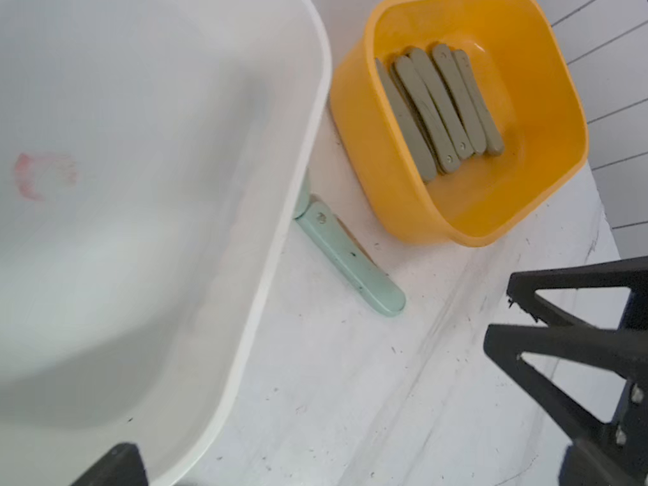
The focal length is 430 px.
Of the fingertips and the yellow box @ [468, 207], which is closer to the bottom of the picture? the fingertips
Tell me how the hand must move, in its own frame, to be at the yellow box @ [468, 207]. right: 10.8 cm; down: 7.1 cm; forward: 27.2 cm
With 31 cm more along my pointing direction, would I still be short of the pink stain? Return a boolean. false
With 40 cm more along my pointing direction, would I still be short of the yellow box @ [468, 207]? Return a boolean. false
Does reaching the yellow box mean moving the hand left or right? right
